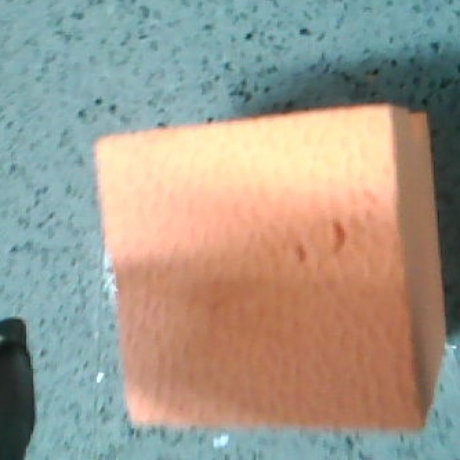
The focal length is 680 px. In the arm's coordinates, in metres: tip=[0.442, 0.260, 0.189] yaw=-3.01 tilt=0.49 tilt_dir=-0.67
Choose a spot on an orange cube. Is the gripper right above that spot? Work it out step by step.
Orange cube: at (272, 239)
Where the gripper would land: (293, 350)
Error right in the image ≈ -0.003 m
Error up in the image ≈ 0.021 m
Image right, in the arm's axes = (cos(yaw), sin(yaw)) = (cos(-3.01), sin(-3.01)) = (-0.991, -0.131)
Image up, in the arm's axes = (-sin(yaw), cos(yaw)) = (0.131, -0.991)
Move = error right × image right + error up × image up = -0.003 × (-0.991, -0.131) + 0.021 × (0.131, -0.991) = (0.006, -0.020) m
Target = tip + move = (0.442, 0.260) + (0.006, -0.020) = (0.448, 0.240) m
Length of the move = √(0.006² + (-0.020)²) = 0.021 m
Lined up (within 0.02 m)? 0.021 ≥ 0.02, so no
